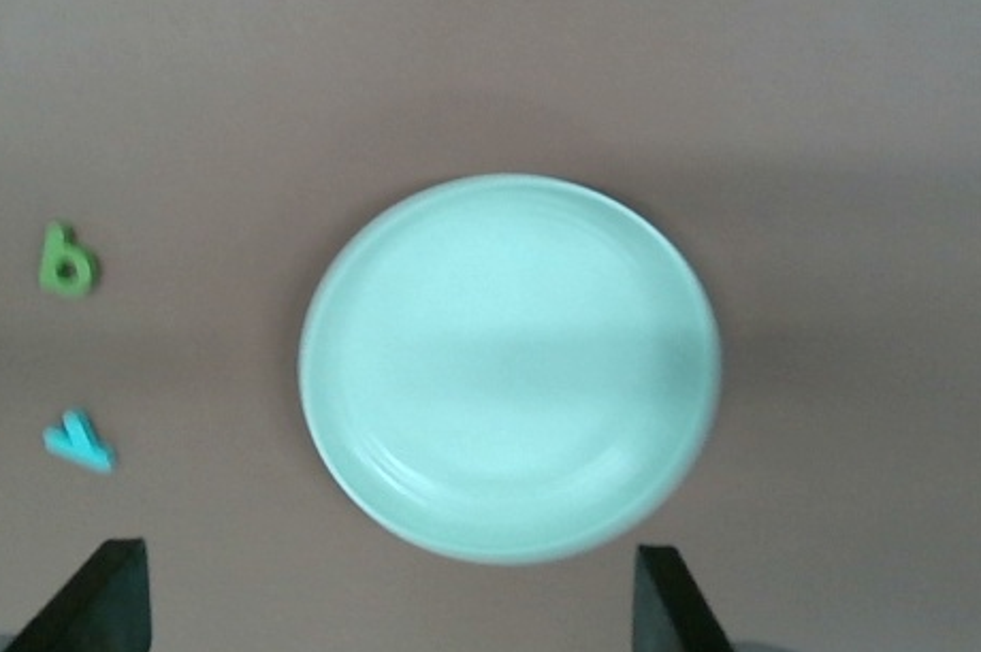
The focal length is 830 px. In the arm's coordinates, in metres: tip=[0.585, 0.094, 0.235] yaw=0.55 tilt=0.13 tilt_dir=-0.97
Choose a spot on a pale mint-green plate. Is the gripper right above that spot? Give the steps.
Pale mint-green plate: pixel (512, 335)
Going straight down, the gripper lands at: (421, 265)
Gap right in the picture ≈ 0.045 m
Gap up in the picture ≈ -0.038 m
Picture right, in the arm's axes = (cos(yaw), sin(yaw)) = (cos(0.55), sin(0.55)) = (0.853, 0.523)
Picture up, in the arm's axes = (-sin(yaw), cos(yaw)) = (-0.523, 0.853)
Move = gap right * picture right + gap up * picture up = 0.045 * (0.853, 0.523) + (-0.038) * (-0.523, 0.853) = (0.058, -0.009) m
New position = tip + move = (0.585, 0.094) + (0.058, -0.009) = (0.643, 0.085) m
Length of the move = sqrt(0.058^2 + (-0.009)^2) = 0.059 m
Lined up (within 0.02 m)? 0.059 >= 0.02, so no
